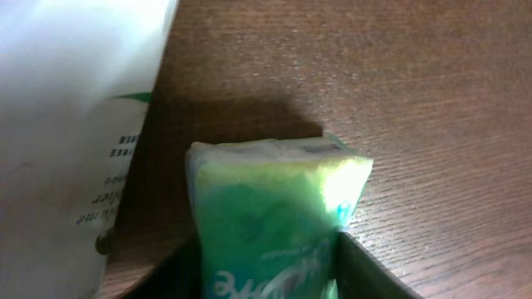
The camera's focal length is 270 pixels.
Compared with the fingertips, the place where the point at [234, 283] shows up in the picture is lower.
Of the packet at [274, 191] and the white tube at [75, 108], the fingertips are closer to the packet.
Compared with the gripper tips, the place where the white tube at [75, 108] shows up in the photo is higher.
